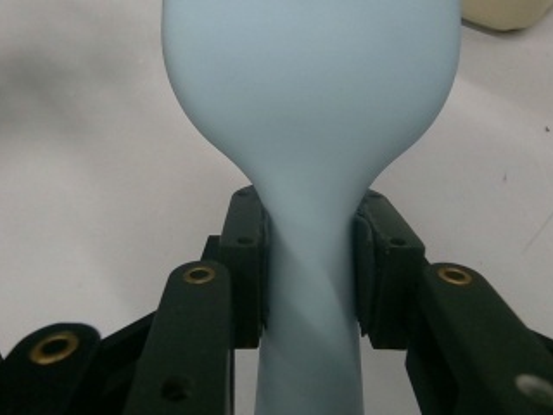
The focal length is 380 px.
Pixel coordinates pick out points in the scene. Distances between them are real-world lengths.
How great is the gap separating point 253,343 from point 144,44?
0.287 metres

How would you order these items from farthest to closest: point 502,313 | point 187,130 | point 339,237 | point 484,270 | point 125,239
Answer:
1. point 187,130
2. point 125,239
3. point 484,270
4. point 339,237
5. point 502,313

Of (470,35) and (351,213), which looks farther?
(470,35)

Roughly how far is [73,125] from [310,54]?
0.775ft

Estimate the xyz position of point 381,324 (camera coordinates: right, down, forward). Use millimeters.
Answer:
(21, 24, 77)

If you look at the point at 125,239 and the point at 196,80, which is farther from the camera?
the point at 125,239

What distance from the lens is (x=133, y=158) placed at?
0.235 meters

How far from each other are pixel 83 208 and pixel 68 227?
14mm

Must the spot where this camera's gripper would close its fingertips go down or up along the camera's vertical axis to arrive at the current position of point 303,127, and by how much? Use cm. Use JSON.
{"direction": "up", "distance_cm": 2.3}

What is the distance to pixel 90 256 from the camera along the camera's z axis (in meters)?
0.202

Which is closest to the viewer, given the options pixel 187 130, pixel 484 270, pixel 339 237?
pixel 339 237

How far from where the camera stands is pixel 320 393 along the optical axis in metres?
0.079

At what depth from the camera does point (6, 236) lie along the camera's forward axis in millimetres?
215

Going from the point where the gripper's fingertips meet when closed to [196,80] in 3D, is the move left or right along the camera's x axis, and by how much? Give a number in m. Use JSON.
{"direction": "left", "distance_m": 0.025}

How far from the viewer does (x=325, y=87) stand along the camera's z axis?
0.074 m

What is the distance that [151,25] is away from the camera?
1.014 ft

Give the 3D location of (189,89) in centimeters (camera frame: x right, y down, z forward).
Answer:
(-1.8, -2.4, 7.5)

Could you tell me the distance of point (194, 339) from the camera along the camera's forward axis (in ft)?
0.182

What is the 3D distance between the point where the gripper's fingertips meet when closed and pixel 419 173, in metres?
0.118

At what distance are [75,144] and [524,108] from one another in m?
0.281

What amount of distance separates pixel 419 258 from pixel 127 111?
9.39 inches

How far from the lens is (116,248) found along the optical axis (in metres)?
0.202

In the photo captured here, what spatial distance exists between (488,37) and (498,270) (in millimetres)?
172

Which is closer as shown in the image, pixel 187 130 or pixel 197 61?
pixel 197 61

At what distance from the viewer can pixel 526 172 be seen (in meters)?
0.197

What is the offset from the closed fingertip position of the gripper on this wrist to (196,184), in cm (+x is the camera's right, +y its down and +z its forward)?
(-5.5, -2.0, 10.6)

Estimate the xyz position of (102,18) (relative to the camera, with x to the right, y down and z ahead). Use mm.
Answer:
(-150, -164, 322)
